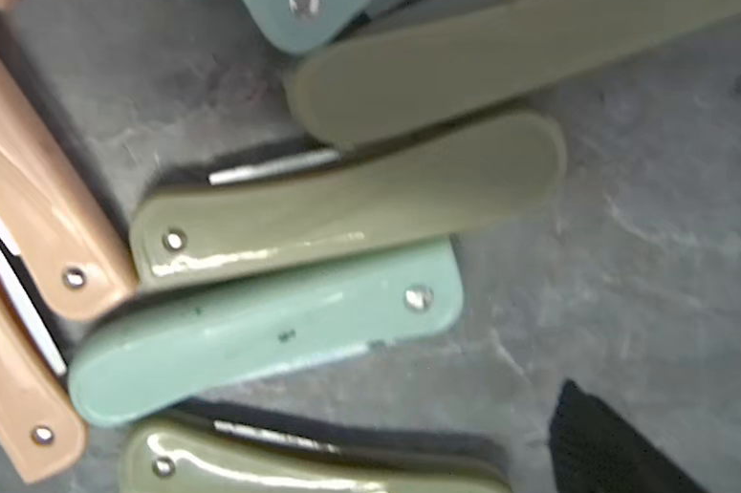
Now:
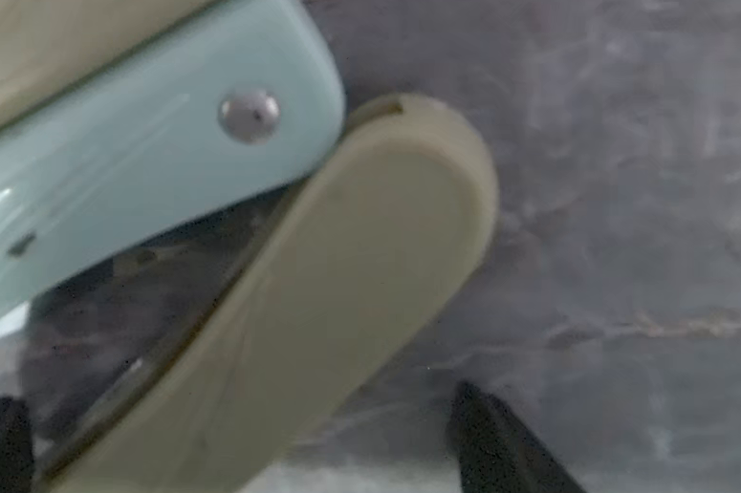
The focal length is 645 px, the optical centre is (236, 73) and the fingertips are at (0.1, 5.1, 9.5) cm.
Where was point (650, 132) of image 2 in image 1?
[596, 340]
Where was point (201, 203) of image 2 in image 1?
[383, 334]
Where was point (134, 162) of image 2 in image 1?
[356, 308]
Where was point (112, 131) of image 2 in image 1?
[350, 290]
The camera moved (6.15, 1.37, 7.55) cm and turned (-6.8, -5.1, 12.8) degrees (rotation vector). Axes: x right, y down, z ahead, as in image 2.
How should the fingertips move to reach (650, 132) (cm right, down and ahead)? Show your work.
In image 1: (596, 340)
Lens distortion: small
Corrected for the turn = (596, 340) rotated by (6.8, 5.1, -12.8) degrees = (705, 174)
Shift in x = 705 - 650 = 55 px
Pixels from centre = 705 - 236 = 469 px
Depth = (focal length * move right - pixels from centre * move ahead) / shift = (645 * 6.15 - 469 * 7.55) / 55 = (3966.75 - 3540.95) / 55 = 425.8 / 55 = 7.7 cm
Right of the camera = (x - centre x) * depth / focal length = (650 - 236) * 7.7 / 645 = 4.9 cm
Down from the camera = (y - centre y) * depth / focal length = (132 - 73) * 7.7 / 645 = 0.7 cm
From the fingertips = (right, down, depth) - fingertips = (4.9, 0.7, 7.7) - (0.1, 5.1, 9.5) = (4.8, -4.4, -1.8) cm
Would the fingertips close on that exact spot? no
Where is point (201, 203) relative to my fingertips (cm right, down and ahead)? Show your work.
In image 1: (383, 334)
Lens distortion: small
Corrected for the turn = (383, 334) rotated by (6.8, 5.1, -12.8) degrees = (484, 211)
Shift in x = 484 - 201 = 283 px
Pixels from centre = 484 - 236 = 248 px
Depth = (focal length * move right - pixels from centre * move ahead) / shift = (645 * 6.15 - 248 * 7.55) / 283 = (3966.75 - 1872.4) / 283 = 2094.35 / 283 = 7.4 cm
Right of the camera = (x - centre x) * depth / focal length = (201 - 236) * 7.4 / 645 = -0.4 cm
Down from the camera = (y - centre y) * depth / focal length = (203 - 73) * 7.4 / 645 = 1.5 cm
From the fingertips = (right, down, depth) - fingertips = (-0.4, 1.5, 7.4) - (0.1, 5.1, 9.5) = (-0.5, -3.6, -2.1) cm
Would the fingertips close on that exact spot? no
